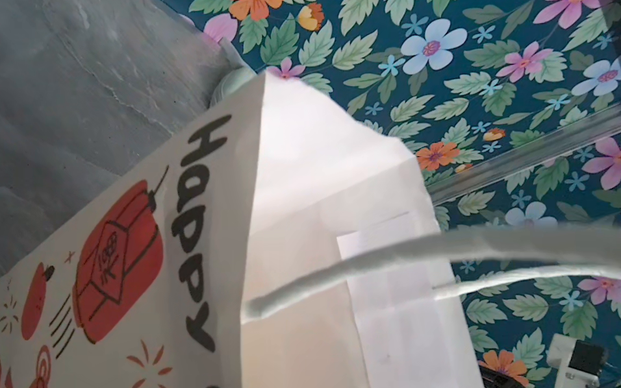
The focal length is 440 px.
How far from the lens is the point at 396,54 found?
2.311 feet

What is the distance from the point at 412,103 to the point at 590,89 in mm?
281

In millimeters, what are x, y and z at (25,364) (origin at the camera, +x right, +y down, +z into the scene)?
(-138, 76, 182)

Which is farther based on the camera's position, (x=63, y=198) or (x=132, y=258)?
(x=63, y=198)

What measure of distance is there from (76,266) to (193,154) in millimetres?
79

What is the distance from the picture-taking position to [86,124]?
38.3cm

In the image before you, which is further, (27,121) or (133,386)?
(27,121)

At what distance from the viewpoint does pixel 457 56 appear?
2.390 feet

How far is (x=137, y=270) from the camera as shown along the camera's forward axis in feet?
0.463

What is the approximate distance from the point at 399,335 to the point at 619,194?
777 mm

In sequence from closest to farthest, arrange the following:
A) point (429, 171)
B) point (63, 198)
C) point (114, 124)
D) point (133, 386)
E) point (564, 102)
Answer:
point (133, 386) < point (63, 198) < point (114, 124) < point (564, 102) < point (429, 171)

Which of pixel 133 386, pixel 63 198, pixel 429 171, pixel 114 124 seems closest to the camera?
pixel 133 386

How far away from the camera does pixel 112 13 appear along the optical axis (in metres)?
0.462

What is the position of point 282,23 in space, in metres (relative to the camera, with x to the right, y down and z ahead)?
(-0.044, -0.205, 0.623)

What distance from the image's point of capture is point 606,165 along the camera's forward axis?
867 millimetres

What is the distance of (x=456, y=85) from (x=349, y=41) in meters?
0.211

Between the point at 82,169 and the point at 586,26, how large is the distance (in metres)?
0.698

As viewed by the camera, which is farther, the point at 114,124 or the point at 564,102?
the point at 564,102

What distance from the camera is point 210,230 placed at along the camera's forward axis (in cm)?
12.0

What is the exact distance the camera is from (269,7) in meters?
0.601

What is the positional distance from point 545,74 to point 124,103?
65.3 cm

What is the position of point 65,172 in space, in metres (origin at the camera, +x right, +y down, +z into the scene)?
(-0.208, -0.017, 0.348)

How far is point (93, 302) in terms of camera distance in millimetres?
154
